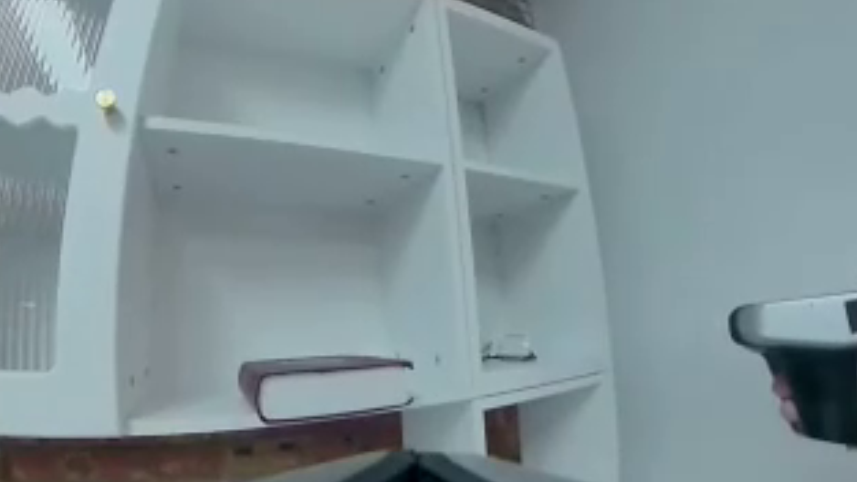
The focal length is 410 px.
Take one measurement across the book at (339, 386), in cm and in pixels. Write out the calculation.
Physical span ≈ 15.9 cm
Edge pixels: (245, 393), (409, 381)
Span in the image = √((409 - 245)² + (393 - 381)²) = 164 px
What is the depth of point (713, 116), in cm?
73.9
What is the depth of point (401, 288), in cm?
67.1
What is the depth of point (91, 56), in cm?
36.2
